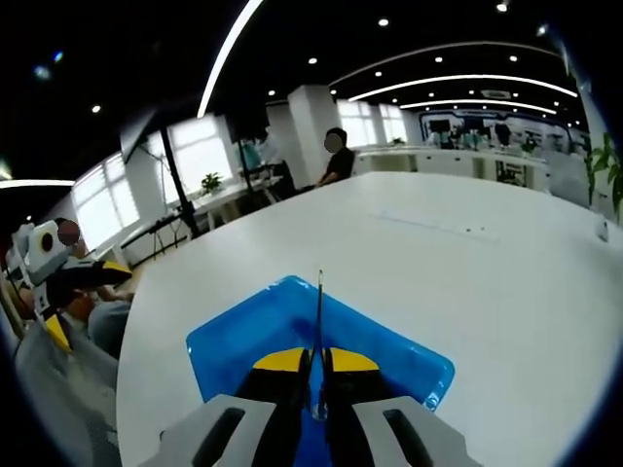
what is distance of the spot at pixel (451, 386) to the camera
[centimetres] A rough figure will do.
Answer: 10 cm.
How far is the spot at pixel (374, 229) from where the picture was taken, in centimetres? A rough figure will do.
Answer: 38 cm.
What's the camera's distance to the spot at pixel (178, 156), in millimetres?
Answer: 3101 mm.
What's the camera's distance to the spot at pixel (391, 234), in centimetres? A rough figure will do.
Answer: 35 cm.
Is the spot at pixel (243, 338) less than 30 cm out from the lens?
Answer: Yep.
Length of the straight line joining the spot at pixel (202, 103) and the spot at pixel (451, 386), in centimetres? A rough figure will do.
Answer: 420 cm.
